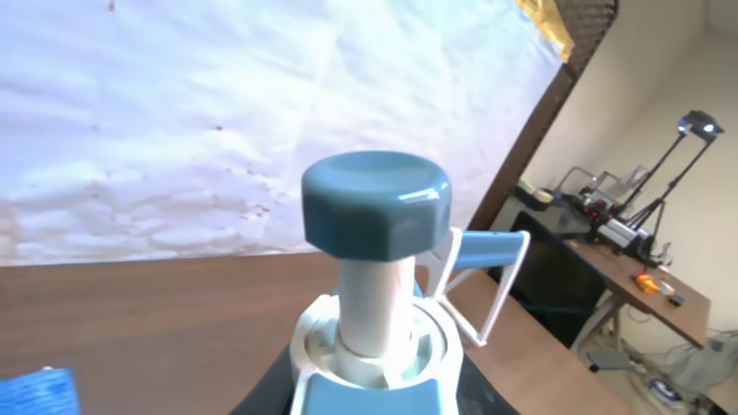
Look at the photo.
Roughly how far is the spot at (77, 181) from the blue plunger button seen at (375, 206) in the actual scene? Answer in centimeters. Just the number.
58
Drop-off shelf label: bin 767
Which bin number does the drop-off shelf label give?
Bin 767
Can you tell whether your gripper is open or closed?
I can't tell for certain, because no pair of gripper fingers is clearly visible in this view.
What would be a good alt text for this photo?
A blue-topped white column close to the camera, with a white sheet and a cluttered desk in the background.
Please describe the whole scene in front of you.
A white column with a rounded blue top stands in the foreground, rising from a white ring, with a brown surface behind it. A wrinkled white sheet hangs across the background, and a small blue and white piece with angled legs sits just behind the column. On the right, a tilted view of the room shows a desk with a lamp on a jointed arm and some equipment.
